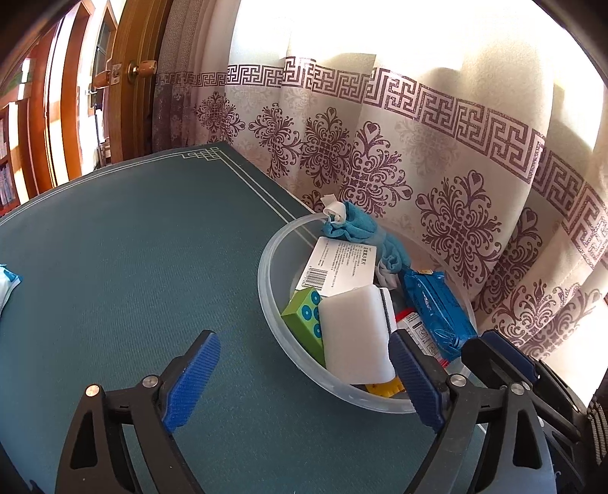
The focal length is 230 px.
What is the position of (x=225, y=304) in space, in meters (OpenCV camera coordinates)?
(-0.069, 0.031, 0.190)

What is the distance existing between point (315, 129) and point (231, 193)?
0.586 feet

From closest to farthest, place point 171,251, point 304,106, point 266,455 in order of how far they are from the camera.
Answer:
point 266,455 → point 171,251 → point 304,106

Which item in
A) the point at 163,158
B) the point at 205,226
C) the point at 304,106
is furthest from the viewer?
the point at 163,158

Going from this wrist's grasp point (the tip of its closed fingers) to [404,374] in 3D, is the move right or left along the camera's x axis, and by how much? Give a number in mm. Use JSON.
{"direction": "right", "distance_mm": 43}

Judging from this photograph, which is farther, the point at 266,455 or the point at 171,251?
the point at 171,251

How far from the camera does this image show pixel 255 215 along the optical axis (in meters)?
0.288

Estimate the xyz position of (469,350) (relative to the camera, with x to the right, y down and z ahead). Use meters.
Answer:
(0.096, 0.049, 0.107)

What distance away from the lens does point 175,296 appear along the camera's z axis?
0.182 m

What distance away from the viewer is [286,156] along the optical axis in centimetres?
32.4

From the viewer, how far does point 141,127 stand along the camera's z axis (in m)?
0.523

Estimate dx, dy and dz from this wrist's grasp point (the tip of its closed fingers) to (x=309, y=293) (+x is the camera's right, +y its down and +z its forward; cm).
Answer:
(0.2, -1.8, 2.5)

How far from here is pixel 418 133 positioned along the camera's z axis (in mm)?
222

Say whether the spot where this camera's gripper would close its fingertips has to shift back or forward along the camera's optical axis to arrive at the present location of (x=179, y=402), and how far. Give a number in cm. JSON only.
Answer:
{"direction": "back", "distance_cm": 6.7}

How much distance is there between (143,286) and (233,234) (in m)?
0.117

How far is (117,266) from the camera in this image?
183mm

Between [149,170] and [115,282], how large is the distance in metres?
0.259

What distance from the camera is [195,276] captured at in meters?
0.202

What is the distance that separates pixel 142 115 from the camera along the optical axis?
1.673 feet

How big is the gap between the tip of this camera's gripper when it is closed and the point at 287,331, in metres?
0.021

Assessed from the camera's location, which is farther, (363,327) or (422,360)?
(363,327)

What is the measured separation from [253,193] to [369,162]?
0.171 m

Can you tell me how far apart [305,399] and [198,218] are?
23.2cm

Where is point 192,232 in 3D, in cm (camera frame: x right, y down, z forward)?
(-12.9, -3.9, 24.2)

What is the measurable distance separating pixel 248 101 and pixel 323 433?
1.770 ft

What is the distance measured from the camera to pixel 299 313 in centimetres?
14.2

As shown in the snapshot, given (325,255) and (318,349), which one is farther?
(325,255)
